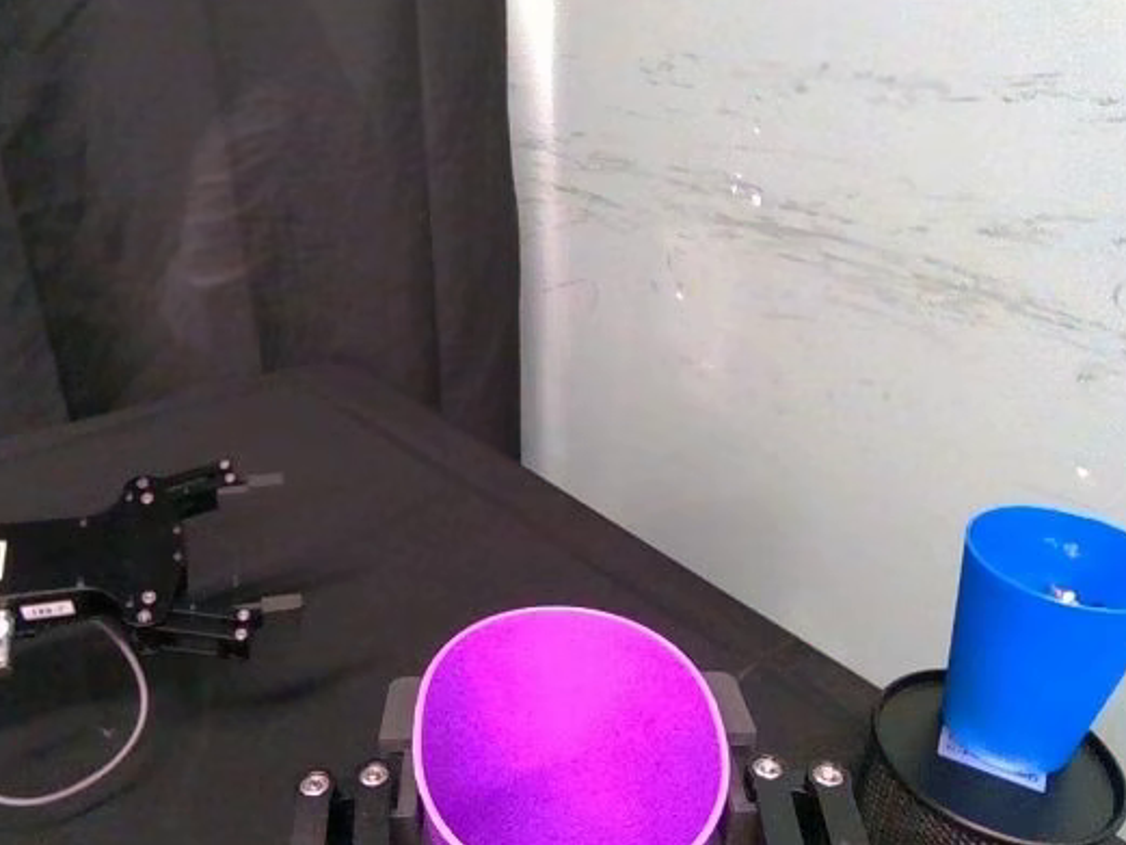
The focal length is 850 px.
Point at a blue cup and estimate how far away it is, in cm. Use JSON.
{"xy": [1053, 632], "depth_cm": 26.9}
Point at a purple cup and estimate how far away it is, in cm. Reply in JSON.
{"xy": [565, 746], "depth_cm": 16.8}
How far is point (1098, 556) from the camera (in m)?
0.305
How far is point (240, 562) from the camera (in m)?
0.586
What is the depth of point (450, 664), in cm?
15.7
